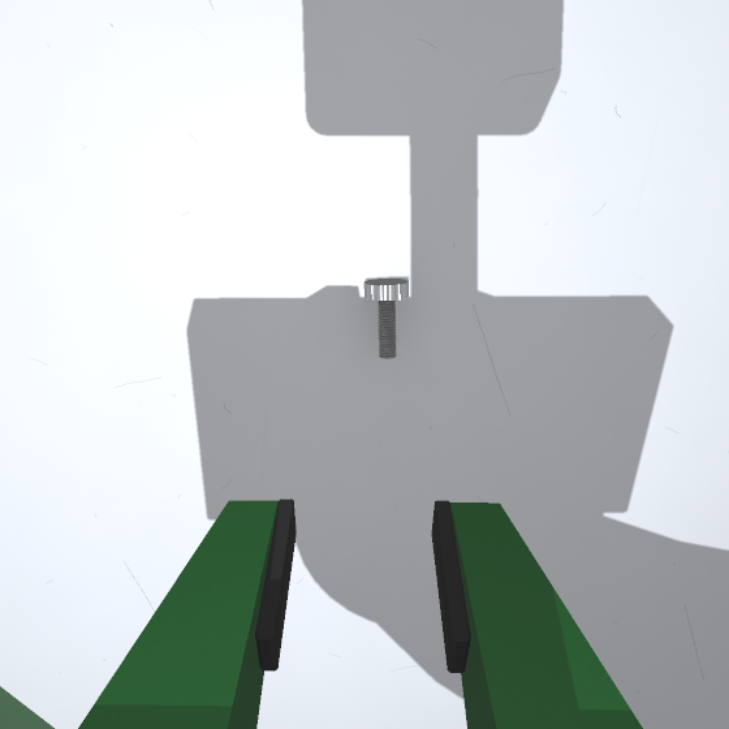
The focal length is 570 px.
Operator: How far does the arm still need to advance before the fingertips are even with the surface at (642, 695)? [mm] No need to be exact. Number only.
Robot: 116
Operator: Does the extended centerline of the gripper come within 50 millimeters of the surface at (123, 275)?
Robot: no
Operator: Does the direction the gripper faces take it within 20 millimeters of the bolt @ (387, 310)?
Robot: no
Operator: Give me the range from the camera to the bolt @ (387, 310). [mm] No need to be exact. Number only.
Robot: 247
Operator: Tell me if the surface at (335, 716) is further right than the fingers.
Robot: no
Operator: Along the approach direction, how far is the surface at (123, 275) past the fingertips? [mm] No need to be exact. Number only.
Robot: 164
Operator: If I wanted my jaws lined up with the surface at (642, 695), how far would I slide sideways? [mm] No need to be exact.
Robot: right: 163
